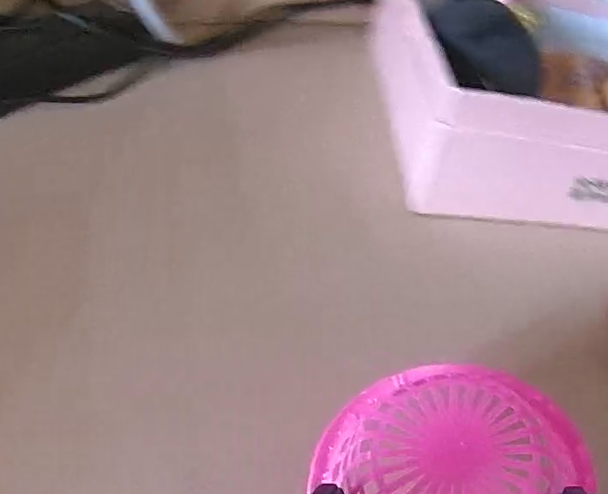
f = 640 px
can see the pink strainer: yes
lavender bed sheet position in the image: can't see any lavender bed sheet
